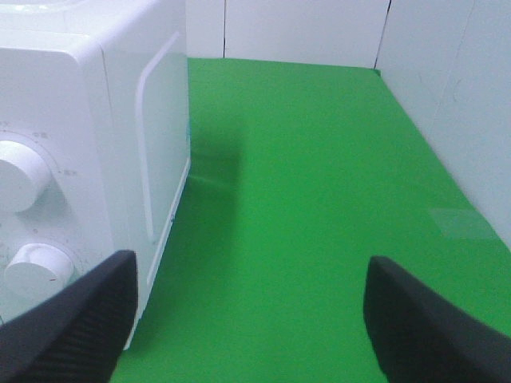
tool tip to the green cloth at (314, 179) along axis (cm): 41.8
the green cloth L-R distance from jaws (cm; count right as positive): 9.2
